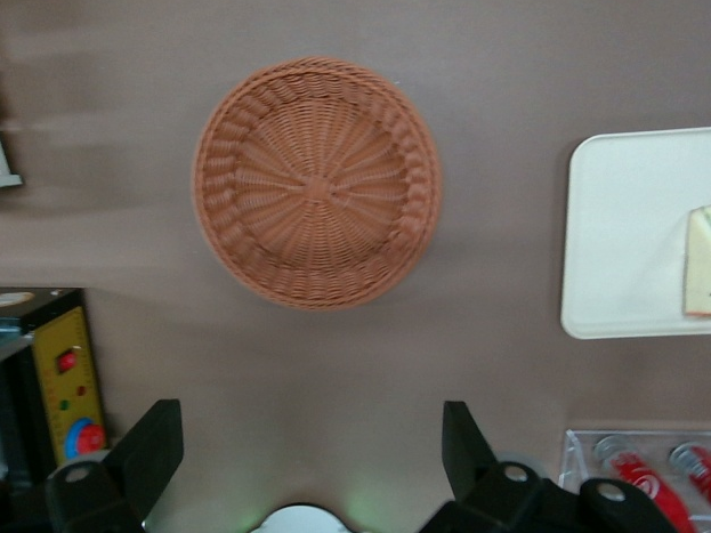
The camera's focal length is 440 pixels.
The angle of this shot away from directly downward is 15°.
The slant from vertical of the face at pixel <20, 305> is 0°.
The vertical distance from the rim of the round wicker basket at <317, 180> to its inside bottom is 2 in.
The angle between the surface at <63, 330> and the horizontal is 89°.
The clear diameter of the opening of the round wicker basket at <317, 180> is 11 in.
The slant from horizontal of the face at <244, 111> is 59°.
